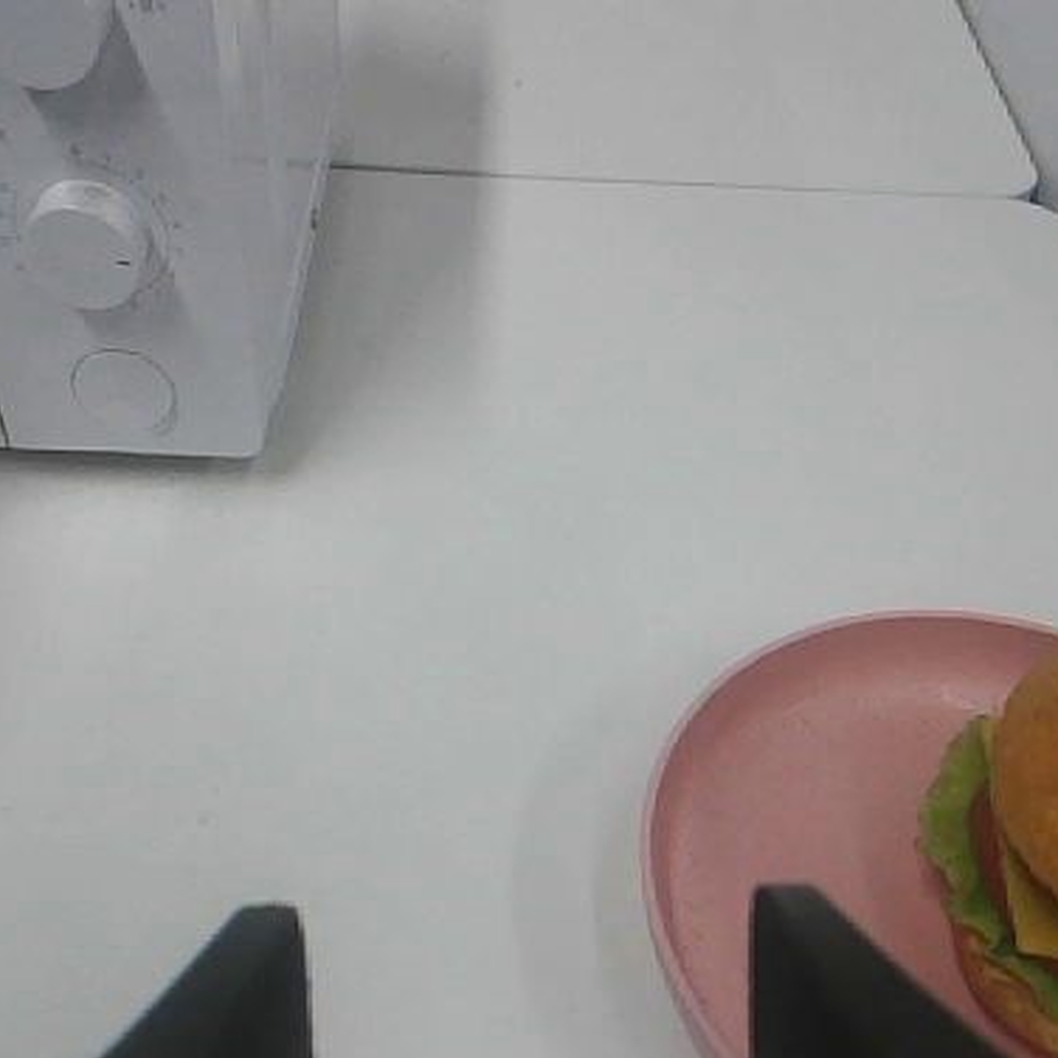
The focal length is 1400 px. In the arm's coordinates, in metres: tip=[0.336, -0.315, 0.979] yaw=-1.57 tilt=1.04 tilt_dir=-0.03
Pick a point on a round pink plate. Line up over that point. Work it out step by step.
Round pink plate: pixel (752, 814)
Spot straight below the gripper: below the picture
Offset right in the picture ≈ 0.091 m
Offset up in the picture ≈ 0.167 m
Picture right, in the arm's axes = (cos(yaw), sin(yaw)) = (cos(-1.57), sin(-1.57)) = (0.001, -1.000)
Picture up, in the arm's axes = (-sin(yaw), cos(yaw)) = (1.000, 0.001)
Move = offset right · picture right + offset up · picture up = 0.091 · (0.001, -1.000) + 0.167 · (1.000, 0.001) = (0.167, -0.091) m
Target = tip + move = (0.336, -0.315) + (0.167, -0.091) = (0.503, -0.406) m
Distance to move = √(0.167² + (-0.091)²) = 0.190 m
Lined up before moving (within 0.02 m)? 0.190 ≥ 0.02, so no
